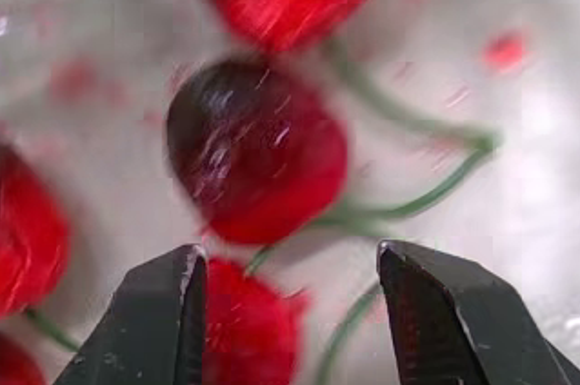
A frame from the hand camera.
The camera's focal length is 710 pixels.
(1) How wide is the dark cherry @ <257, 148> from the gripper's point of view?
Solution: 1.1 in
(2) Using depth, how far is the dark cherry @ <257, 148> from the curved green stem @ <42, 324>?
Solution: 2.2 in
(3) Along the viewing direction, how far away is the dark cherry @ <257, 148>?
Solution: 4.4 in
